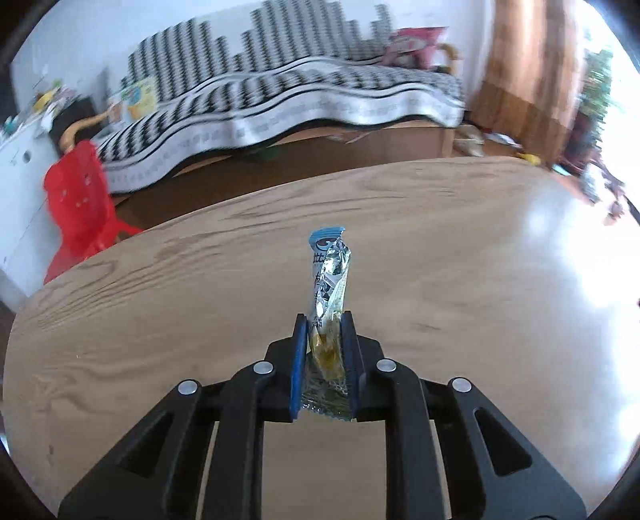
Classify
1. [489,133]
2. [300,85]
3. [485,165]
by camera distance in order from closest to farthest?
[485,165]
[300,85]
[489,133]

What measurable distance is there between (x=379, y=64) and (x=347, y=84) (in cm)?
47.2

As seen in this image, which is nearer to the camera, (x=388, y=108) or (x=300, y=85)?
(x=300, y=85)

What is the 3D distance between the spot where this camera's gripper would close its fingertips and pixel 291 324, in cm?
5.3

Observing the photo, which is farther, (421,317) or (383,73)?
(383,73)

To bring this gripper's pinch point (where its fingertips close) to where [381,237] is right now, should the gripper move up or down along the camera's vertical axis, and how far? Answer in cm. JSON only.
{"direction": "up", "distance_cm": 5.6}

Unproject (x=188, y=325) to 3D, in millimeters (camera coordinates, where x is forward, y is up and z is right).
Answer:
(179, -55, -110)

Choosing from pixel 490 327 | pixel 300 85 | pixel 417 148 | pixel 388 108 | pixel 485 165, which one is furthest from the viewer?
pixel 417 148

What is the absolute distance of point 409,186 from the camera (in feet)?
0.901

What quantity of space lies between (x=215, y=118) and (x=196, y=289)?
661 mm

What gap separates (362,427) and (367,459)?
0.077ft

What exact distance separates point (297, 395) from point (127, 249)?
11.93 inches

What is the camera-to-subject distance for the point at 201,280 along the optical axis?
208 mm

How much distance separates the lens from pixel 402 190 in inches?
10.63

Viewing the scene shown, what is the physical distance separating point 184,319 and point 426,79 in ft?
3.434

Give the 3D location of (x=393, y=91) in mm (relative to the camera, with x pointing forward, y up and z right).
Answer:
(692, 589, 253)

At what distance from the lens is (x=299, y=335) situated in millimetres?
101

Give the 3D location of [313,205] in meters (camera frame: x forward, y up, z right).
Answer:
(0.261, 0.058, -0.009)

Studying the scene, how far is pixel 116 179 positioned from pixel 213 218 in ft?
2.403

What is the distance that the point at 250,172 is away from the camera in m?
1.159

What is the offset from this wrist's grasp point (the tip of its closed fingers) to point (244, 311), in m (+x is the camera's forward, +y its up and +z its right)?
(0.056, -0.006, -0.061)

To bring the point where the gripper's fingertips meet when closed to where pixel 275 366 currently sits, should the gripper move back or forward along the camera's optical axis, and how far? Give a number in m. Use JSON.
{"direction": "back", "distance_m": 0.053}

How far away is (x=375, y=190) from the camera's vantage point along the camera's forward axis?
10.67 inches

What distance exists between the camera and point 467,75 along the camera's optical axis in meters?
1.309

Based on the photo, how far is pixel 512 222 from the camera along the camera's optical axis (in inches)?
9.03

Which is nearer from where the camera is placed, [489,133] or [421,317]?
[421,317]

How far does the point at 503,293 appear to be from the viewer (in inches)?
6.90
